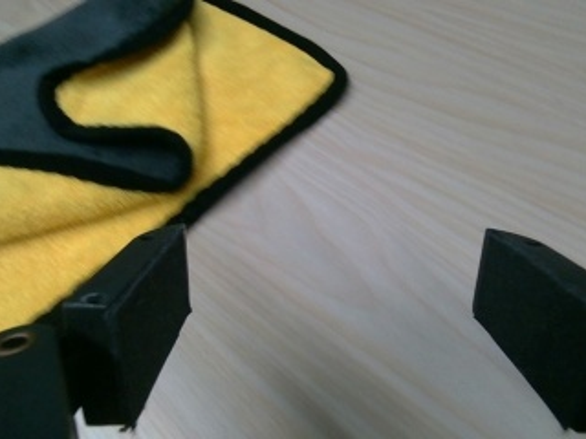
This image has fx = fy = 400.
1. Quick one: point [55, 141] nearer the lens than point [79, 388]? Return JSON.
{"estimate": false}
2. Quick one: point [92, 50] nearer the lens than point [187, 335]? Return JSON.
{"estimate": false}
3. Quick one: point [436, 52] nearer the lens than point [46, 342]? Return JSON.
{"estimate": false}
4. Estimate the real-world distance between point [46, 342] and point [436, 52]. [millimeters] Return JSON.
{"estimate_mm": 243}
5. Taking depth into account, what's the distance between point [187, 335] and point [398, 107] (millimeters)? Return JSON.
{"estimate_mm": 153}
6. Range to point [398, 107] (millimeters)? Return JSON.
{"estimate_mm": 210}
